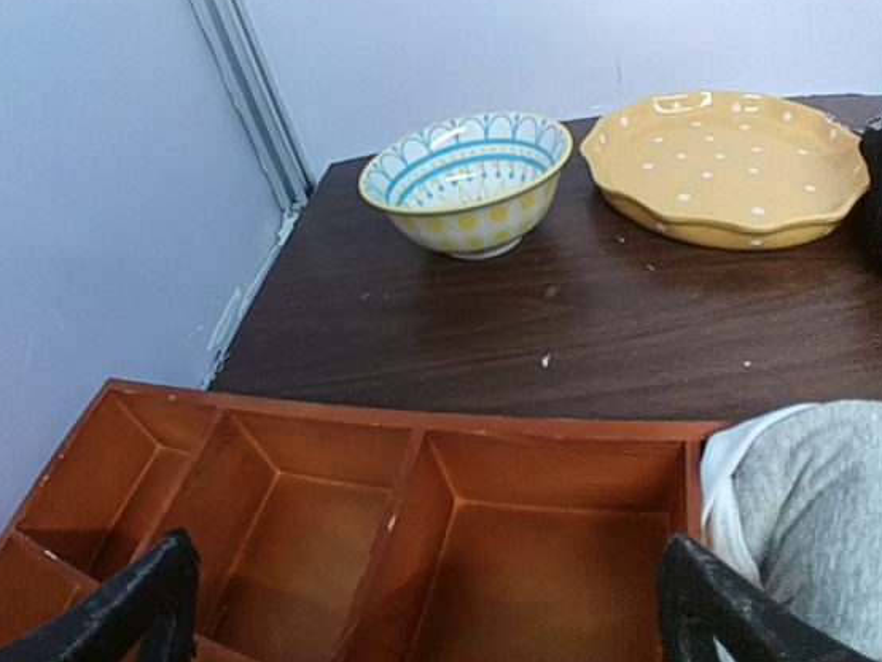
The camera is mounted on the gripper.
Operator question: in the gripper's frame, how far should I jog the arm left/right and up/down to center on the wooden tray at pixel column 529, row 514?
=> Right by 0.036 m and down by 0.058 m
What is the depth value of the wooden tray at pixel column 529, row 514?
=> 0.177 m
